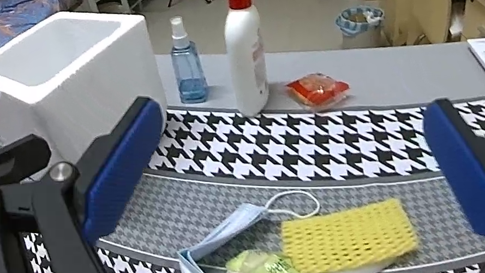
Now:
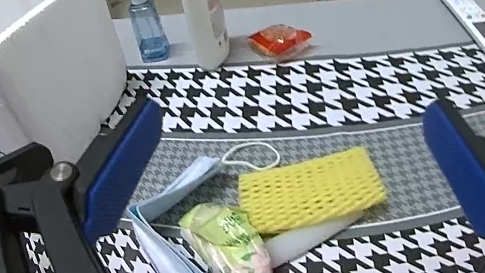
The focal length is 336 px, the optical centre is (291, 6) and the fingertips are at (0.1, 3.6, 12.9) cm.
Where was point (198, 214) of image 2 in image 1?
[247, 260]
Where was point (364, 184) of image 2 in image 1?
[399, 235]
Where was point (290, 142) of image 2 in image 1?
[329, 191]
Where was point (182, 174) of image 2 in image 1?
[227, 220]
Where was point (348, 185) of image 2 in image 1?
[384, 235]
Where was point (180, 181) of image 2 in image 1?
[226, 226]
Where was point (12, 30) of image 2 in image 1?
[63, 78]
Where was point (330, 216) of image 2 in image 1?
[367, 262]
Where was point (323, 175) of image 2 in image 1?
[361, 225]
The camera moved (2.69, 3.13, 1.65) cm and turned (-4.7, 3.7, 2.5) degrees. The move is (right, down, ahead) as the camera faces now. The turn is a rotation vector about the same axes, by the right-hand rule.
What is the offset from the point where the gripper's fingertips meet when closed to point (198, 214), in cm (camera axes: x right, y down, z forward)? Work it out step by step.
Match in image 1: (247, 260)
Lens distortion: too large to triangulate
Depth by eye ≈ 19.8 cm
Right of the camera ≈ -6.6 cm
Down from the camera ≈ 14.7 cm
Offset = (right, down, depth) - fingertips = (-6.6, 14.7, 19.8) - (0.1, 3.6, 12.9) = (-6.7, 11.1, 6.9) cm
Is that point where the fingertips would close? no
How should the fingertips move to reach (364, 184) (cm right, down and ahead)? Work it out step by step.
Match in image 1: (399, 235)
Lens distortion: too large to triangulate
Depth by eye ≈ 21.9 cm
Right of the camera ≈ 5.4 cm
Down from the camera ≈ 13.2 cm
Offset = (right, down, depth) - fingertips = (5.4, 13.2, 21.9) - (0.1, 3.6, 12.9) = (5.3, 9.6, 9.0) cm
Is that point where the fingertips would close? no
